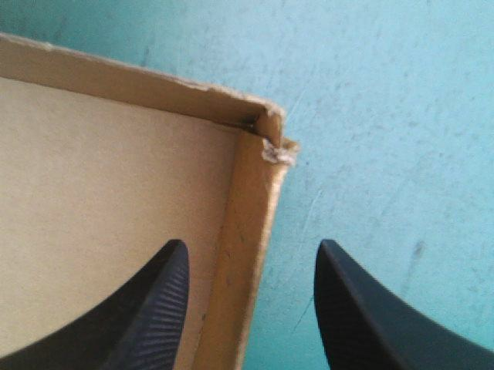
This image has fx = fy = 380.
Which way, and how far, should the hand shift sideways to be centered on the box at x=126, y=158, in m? The lateral offset of the box at x=126, y=158 from the gripper fingertips is 0.071m left.
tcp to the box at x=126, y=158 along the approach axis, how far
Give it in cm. The along-axis distance from the fingertips to the box at x=126, y=158 works out to 10.5cm.
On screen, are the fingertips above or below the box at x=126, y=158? In the frame, the fingertips are below the box at x=126, y=158.
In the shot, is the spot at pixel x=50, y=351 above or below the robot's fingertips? The spot at pixel x=50, y=351 appears below the robot's fingertips in the shot.
